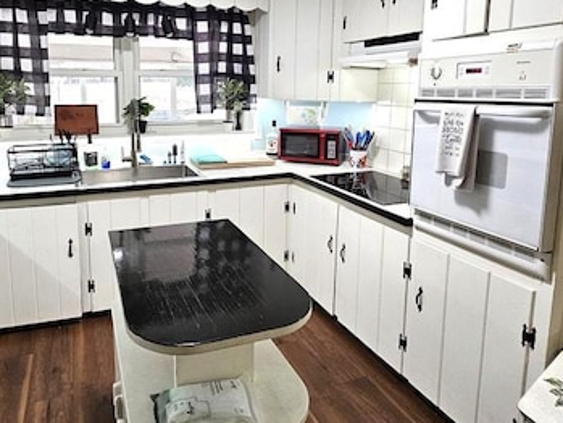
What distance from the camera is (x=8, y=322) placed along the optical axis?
2.62 m

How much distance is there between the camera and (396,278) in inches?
92.0

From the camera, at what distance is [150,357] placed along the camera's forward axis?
1.61 m

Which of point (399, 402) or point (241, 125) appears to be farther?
point (241, 125)

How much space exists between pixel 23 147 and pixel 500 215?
2611mm

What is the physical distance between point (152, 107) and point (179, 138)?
366mm

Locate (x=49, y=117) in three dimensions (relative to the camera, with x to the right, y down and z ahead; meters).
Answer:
(-1.69, -0.69, 3.05)

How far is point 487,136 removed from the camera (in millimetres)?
1726

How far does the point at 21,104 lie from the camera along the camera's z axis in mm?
2904

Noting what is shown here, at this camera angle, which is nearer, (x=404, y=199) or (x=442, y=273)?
(x=442, y=273)

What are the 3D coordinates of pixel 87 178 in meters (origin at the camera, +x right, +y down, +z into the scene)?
(-1.33, -0.23, 2.95)

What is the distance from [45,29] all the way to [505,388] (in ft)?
10.8

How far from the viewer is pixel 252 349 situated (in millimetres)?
1502

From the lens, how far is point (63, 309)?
108 inches

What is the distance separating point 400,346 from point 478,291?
616mm

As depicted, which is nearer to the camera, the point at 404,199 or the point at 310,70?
the point at 404,199

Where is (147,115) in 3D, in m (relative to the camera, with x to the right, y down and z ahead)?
(-0.99, -0.71, 3.15)

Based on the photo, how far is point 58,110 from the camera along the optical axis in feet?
9.39

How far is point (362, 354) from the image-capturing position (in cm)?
269

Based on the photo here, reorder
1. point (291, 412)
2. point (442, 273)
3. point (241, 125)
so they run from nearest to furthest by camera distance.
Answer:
point (291, 412) < point (442, 273) < point (241, 125)

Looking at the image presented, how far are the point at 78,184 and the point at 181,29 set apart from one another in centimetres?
147

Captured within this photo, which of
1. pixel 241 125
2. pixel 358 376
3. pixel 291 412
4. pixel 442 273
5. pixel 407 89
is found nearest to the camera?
pixel 291 412

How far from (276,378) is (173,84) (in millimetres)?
2560
